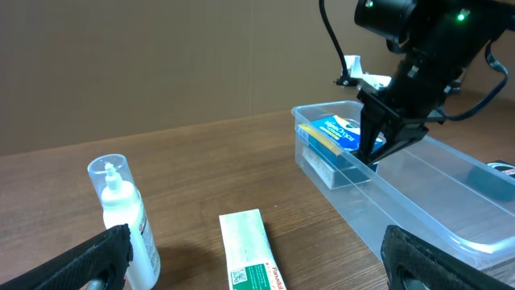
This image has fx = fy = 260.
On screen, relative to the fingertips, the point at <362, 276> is lower.
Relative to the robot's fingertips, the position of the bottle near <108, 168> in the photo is higher.
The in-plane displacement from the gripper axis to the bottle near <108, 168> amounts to 12.0 cm to the left and 3.6 cm down.
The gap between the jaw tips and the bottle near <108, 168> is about 16.6 cm.
